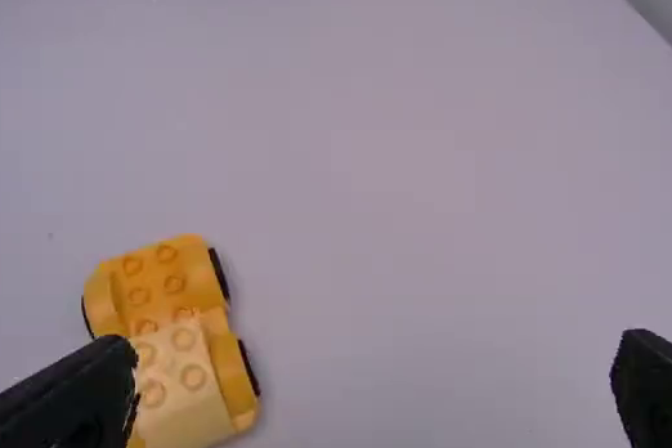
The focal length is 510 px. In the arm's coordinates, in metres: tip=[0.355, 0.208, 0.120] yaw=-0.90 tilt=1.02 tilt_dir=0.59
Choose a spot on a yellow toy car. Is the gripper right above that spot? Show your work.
Yellow toy car: at (158, 296)
Where the gripper would land: (337, 438)
Gap right in the image ≈ -0.085 m
Gap up in the image ≈ 0.056 m
Image right, in the arm's axes = (cos(yaw), sin(yaw)) = (cos(-0.90), sin(-0.90)) = (0.622, -0.783)
Image up, in the arm's axes = (-sin(yaw), cos(yaw)) = (0.783, 0.622)
Move = gap right · image right + gap up · image up = -0.085 · (0.622, -0.783) + 0.056 · (0.783, 0.622) = (-0.009, 0.101) m
Target = tip + move = (0.355, 0.208) + (-0.009, 0.101) = (0.346, 0.309) m
Distance to move = √((-0.009)² + 0.101²) = 0.101 m
Lined up (within 0.02 m)? 0.101 ≥ 0.02, so no
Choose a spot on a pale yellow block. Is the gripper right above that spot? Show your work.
Pale yellow block: at (184, 419)
Where the gripper would land: (337, 438)
Gap right in the image ≈ -0.060 m
Gap up in the image ≈ 0.003 m
Image right, in the arm's axes = (cos(yaw), sin(yaw)) = (cos(-0.90), sin(-0.90)) = (0.622, -0.783)
Image up, in the arm's axes = (-sin(yaw), cos(yaw)) = (0.783, 0.622)
Move = gap right · image right + gap up · image up = -0.060 · (0.622, -0.783) + 0.003 · (0.783, 0.622) = (-0.035, 0.049) m
Target = tip + move = (0.355, 0.208) + (-0.035, 0.049) = (0.320, 0.257) m
Distance to move = √((-0.035)² + 0.049²) = 0.060 m
Lined up (within 0.02 m)? 0.060 ≥ 0.02, so no
